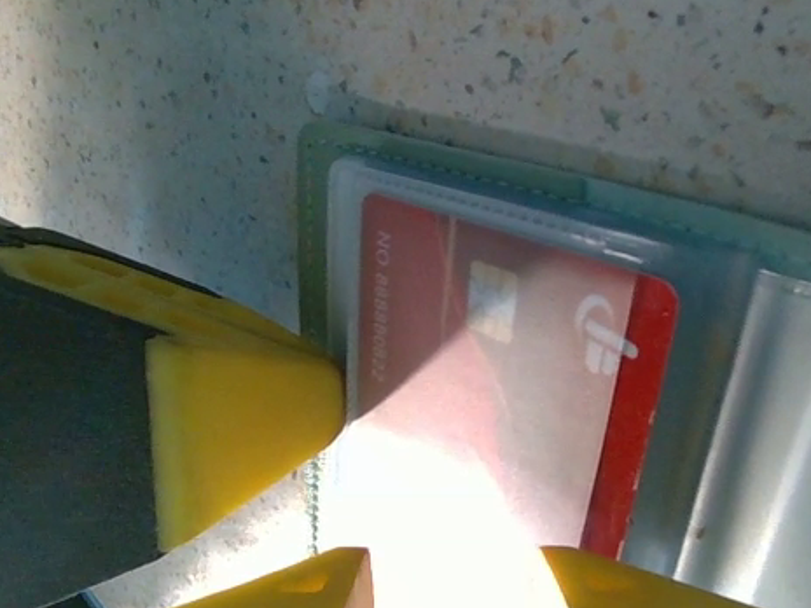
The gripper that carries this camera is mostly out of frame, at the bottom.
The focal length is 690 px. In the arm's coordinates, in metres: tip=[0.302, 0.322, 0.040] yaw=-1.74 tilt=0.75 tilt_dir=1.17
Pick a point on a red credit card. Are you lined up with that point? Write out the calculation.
Red credit card: pixel (512, 353)
Spot straight below the gripper: (529, 525)
Offset right in the picture ≈ -0.005 m
Offset up in the picture ≈ 0.028 m
Picture right, in the arm's axes = (cos(yaw), sin(yaw)) = (cos(-1.74), sin(-1.74)) = (-0.168, -0.986)
Picture up, in the arm's axes = (-sin(yaw), cos(yaw)) = (0.986, -0.168)
Move = offset right * picture right + offset up * picture up = -0.005 * (-0.168, -0.986) + 0.028 * (0.986, -0.168) = (0.028, 0.000) m
Goal = tip + move = (0.302, 0.322) + (0.028, 0.000) = (0.330, 0.322) m
Length of the move = sqrt(0.028^2 + 0.000^2) = 0.028 m
Lined up (within 0.02 m)? 0.028 >= 0.02, so no
